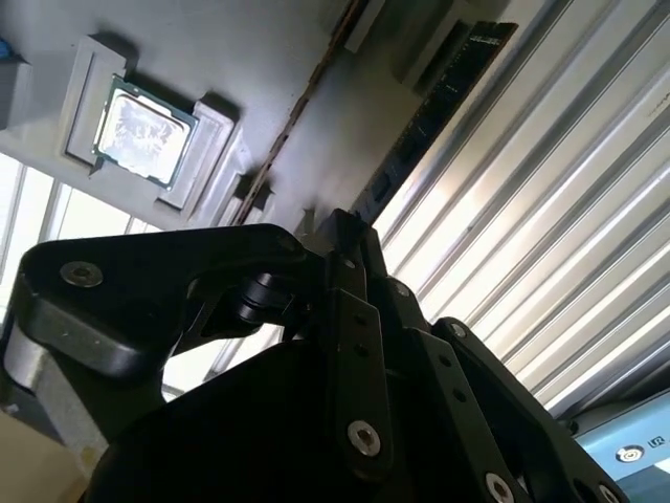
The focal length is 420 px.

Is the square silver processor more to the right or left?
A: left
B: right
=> A
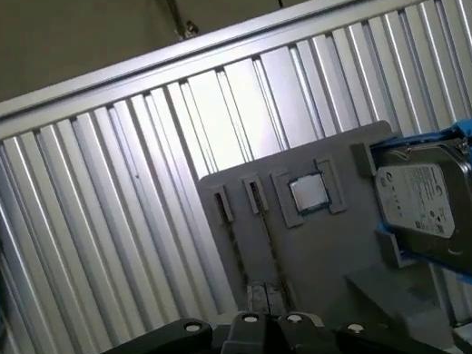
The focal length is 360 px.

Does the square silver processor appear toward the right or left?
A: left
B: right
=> B
